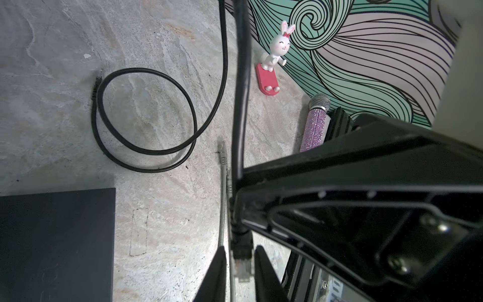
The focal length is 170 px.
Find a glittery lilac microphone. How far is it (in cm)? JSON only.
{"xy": [314, 125], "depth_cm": 39.0}
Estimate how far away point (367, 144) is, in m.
0.07
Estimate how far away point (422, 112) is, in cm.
43.7
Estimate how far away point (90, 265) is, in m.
0.18
